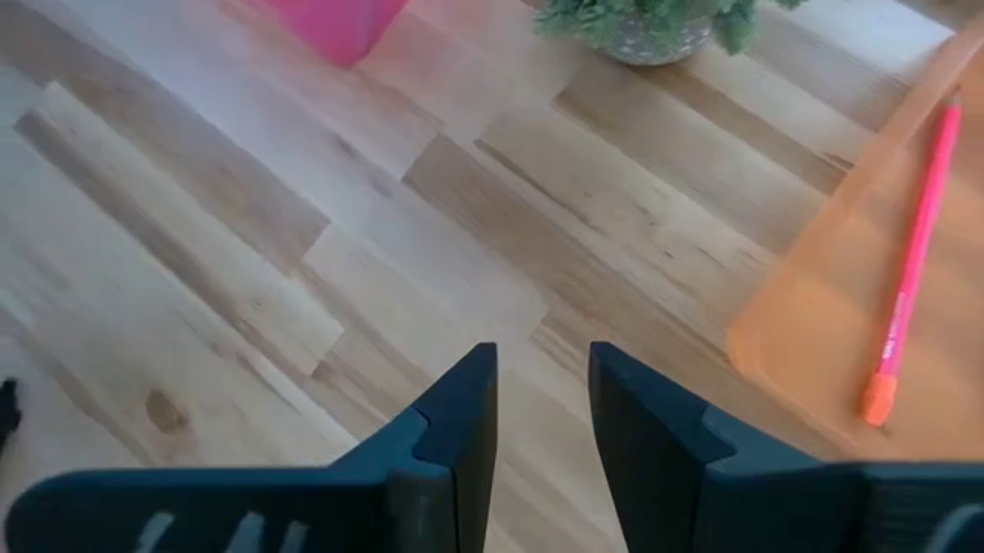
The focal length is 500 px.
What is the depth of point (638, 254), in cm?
27.8
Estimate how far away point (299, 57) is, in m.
0.32
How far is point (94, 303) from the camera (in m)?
0.31
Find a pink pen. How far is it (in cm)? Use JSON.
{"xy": [880, 394], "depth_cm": 24.7}
